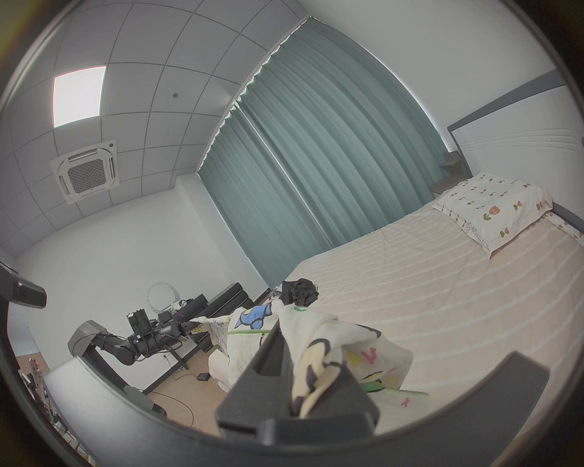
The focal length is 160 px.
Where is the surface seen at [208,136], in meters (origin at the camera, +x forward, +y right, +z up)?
(2.227, -1.433, 1.669)

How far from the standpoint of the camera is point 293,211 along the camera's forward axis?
2.110 m

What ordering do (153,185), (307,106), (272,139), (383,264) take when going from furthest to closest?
(153,185) > (272,139) > (307,106) > (383,264)

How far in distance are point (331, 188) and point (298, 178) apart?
436mm

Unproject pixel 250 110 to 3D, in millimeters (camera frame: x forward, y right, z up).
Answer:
(1813, -588, 1723)

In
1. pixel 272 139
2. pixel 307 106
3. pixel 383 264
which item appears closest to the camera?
pixel 383 264

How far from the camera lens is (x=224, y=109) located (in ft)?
6.265

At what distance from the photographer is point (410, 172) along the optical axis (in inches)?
49.61

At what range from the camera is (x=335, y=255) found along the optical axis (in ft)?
4.718

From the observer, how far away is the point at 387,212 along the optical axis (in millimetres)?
1518

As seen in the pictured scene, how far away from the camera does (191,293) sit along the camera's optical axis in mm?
2308

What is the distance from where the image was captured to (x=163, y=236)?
232.8 cm

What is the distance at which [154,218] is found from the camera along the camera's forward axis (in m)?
2.304

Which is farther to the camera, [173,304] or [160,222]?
[160,222]

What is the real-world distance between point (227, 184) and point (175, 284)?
1936 mm

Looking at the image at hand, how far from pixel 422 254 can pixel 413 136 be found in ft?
4.121

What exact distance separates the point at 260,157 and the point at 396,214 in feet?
6.116

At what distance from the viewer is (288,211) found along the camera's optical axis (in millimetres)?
2152

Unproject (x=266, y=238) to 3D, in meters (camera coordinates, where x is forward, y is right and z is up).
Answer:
(2.577, -0.417, -0.086)

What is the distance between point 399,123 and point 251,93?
192.4 cm

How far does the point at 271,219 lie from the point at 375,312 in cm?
201.6

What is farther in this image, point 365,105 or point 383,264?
point 365,105
